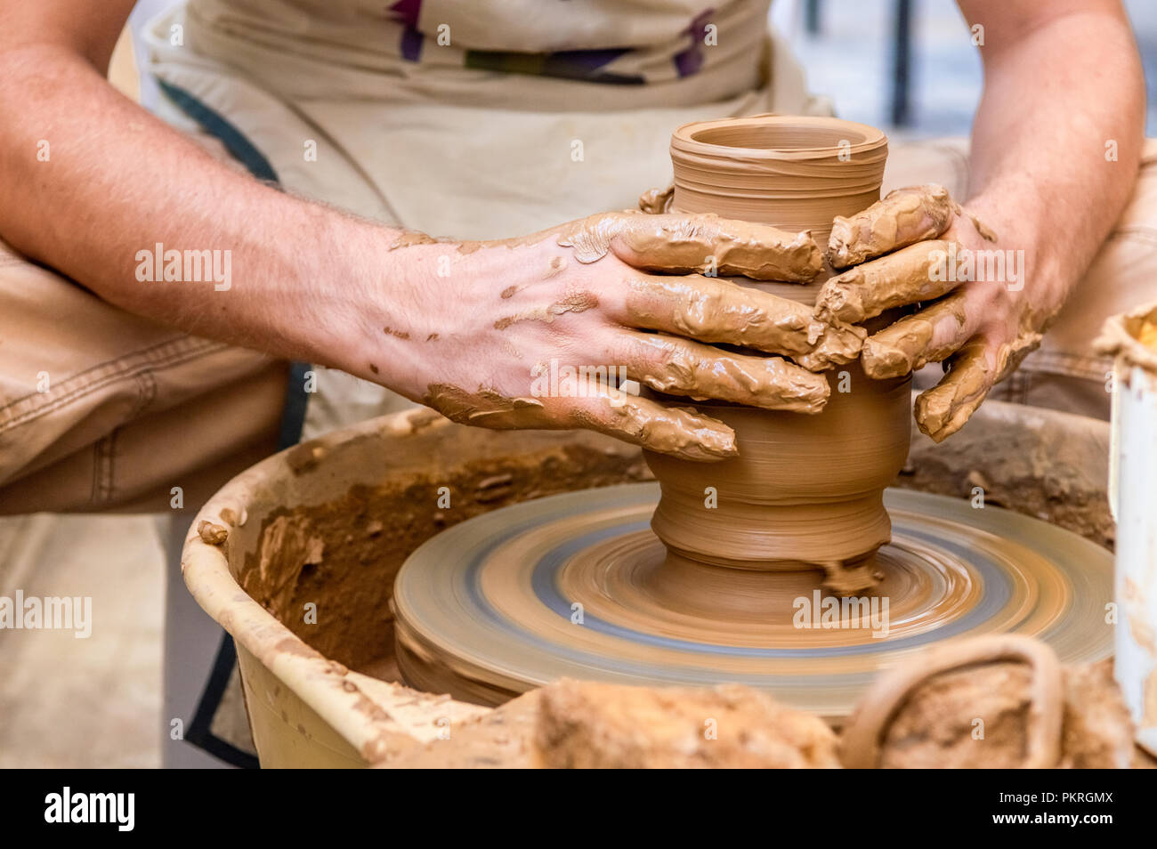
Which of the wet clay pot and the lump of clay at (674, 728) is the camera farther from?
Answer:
The wet clay pot
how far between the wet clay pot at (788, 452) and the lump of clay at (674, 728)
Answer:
20.3 cm
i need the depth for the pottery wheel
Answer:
86.2 cm
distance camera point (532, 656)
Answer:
82.5 cm
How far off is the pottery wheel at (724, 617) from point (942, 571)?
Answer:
11.1 cm
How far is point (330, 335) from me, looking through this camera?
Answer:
90.1 cm
